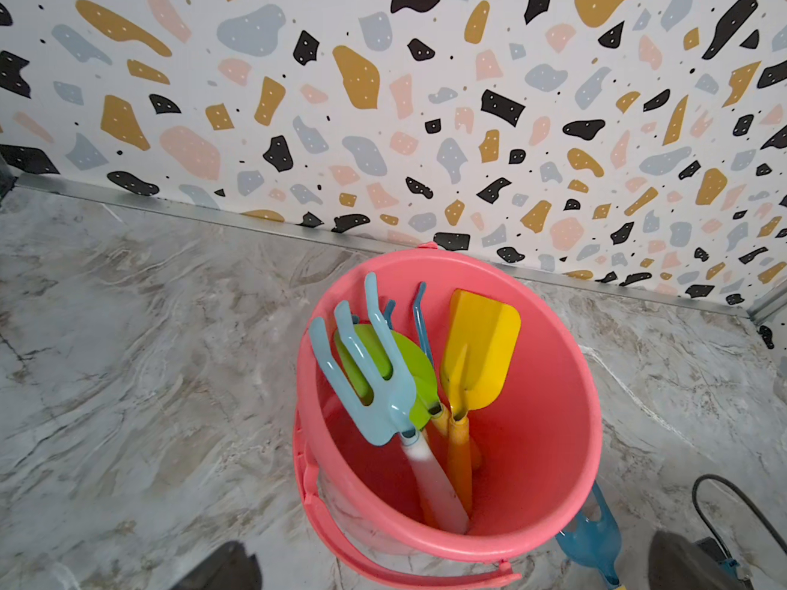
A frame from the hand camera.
Question: Should you shift left or right to be lined up with the yellow shovel at 486,323?
Answer: Right

Question: How far ahead of the fingertips is the bucket at 539,430, measured along the gripper's pointing direction? Give it in cm.
Answer: 20.4 cm

Question: Along the line the hand is pointing, how far ahead of the fingertips does the yellow shovel at 486,323 lie? Give it in cm.
Answer: 21.8 cm

Question: How far left or right should I steer the arm to line up with the bucket at 539,430? Give it in cm.
Answer: Right by 7.1 cm

